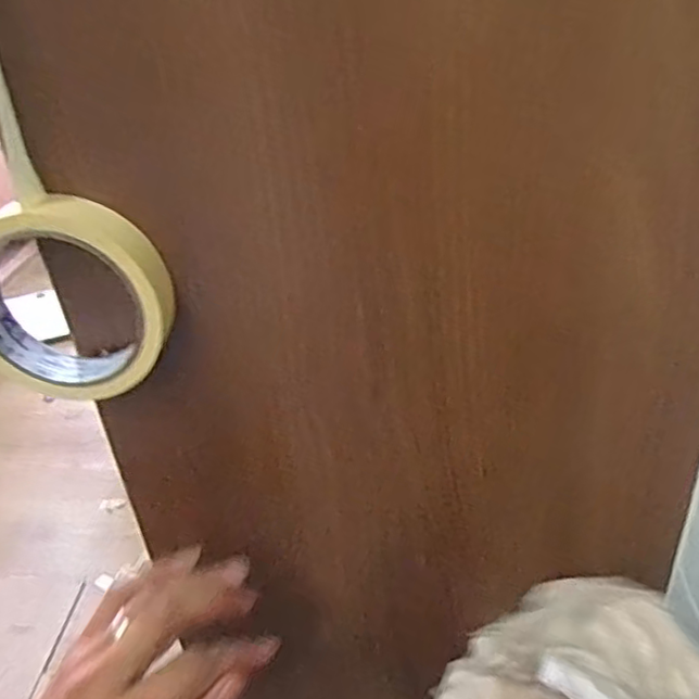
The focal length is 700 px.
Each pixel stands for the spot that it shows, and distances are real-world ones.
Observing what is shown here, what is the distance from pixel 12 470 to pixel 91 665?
134.5cm

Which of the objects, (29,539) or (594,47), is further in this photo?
(29,539)

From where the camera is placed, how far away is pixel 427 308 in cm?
34.4

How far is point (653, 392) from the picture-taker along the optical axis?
1.172ft

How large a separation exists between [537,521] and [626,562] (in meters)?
0.064

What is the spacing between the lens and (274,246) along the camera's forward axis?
32.7 centimetres

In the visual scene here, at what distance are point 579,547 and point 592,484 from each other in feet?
0.174

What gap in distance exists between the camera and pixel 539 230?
0.317m

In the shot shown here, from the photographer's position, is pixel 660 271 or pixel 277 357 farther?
pixel 277 357

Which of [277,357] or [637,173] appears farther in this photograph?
[277,357]

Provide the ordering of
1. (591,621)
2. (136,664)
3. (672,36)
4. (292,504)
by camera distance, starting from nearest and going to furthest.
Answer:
(672,36), (136,664), (591,621), (292,504)

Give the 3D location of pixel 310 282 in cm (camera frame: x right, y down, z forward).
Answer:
(-1.9, -3.2, 33.7)

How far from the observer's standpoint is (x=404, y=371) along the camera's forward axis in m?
0.365

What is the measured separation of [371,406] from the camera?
379 millimetres

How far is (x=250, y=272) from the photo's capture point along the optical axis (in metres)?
0.337

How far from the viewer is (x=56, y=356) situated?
1.175 ft

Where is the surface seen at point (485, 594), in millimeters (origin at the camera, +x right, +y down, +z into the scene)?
(90, 161, 456)

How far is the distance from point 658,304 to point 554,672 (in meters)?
0.183

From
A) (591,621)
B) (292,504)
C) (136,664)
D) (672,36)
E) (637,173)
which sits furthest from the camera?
(292,504)

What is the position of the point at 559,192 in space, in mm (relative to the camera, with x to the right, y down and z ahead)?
(91, -68, 309)

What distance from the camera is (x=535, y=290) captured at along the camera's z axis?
33.2 cm

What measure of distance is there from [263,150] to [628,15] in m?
0.153

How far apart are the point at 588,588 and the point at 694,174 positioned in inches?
9.29
